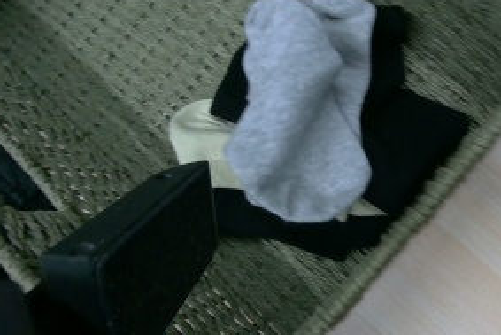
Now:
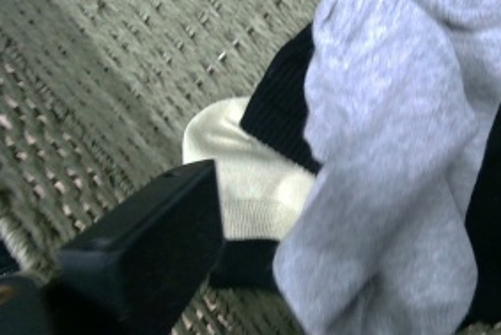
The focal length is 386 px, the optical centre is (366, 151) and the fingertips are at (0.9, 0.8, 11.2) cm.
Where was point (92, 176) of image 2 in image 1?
[105, 173]
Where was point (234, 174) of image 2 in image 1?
[206, 143]
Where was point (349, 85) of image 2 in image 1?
[265, 52]
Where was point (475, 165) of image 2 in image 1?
[359, 101]
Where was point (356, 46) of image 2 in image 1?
[268, 31]
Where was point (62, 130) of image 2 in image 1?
[82, 145]
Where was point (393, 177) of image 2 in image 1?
[289, 88]
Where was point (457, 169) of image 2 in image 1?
[340, 94]
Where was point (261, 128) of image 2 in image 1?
[223, 110]
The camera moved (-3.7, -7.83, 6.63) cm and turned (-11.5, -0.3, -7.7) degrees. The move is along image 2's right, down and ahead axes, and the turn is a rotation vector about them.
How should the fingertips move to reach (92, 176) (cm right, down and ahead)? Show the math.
In image 1: (105, 173)
Lens distortion: small
Corrected for the turn = (105, 173) rotated by (11.5, 0.3, 7.7) degrees = (108, 60)
Disparity in y = 60 - 176 = -116 px
Pixels from centre = 60 - 151 = -91 px
Depth = (focal length * move down - pixels from centre * move ahead) / disparity = (386 * (-7.83) - (-91) * 6.63) / (-116) = (-3022.38 - (-603.33)) / (-116) = -2419.05 / (-116) = 20.9 cm
Right of the camera ~ -15.0 cm
Down from the camera ~ 1.3 cm
Offset = (right, down, depth) - fingertips = (-15.0, 1.3, 20.9) - (0.9, 0.8, 11.2) = (-15.9, 0.5, 9.7) cm
Between the fingers? no
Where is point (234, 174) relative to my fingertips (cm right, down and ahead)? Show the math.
In image 1: (206, 143)
Lens distortion: small
Corrected for the turn = (206, 143) rotated by (11.5, 0.3, 7.7) degrees = (211, 42)
Disparity in y = 42 - 174 = -132 px
Pixels from centre = 42 - 151 = -109 px
Depth = (focal length * move down - pixels from centre * move ahead) / disparity = (386 * (-7.83) - (-109) * 6.63) / (-132) = (-3022.38 - (-722.67)) / (-132) = -2299.71 / (-132) = 17.4 cm
Right of the camera = (x - centre x) * depth / focal length = (234 - 366) * 17.4 / 386 = -6.0 cm
Down from the camera = (y - centre y) * depth / focal length = (174 - 151) * 17.4 / 386 = 1.0 cm
Offset = (right, down, depth) - fingertips = (-6.0, 1.0, 17.4) - (0.9, 0.8, 11.2) = (-6.9, 0.2, 6.2) cm
Between the fingers? no
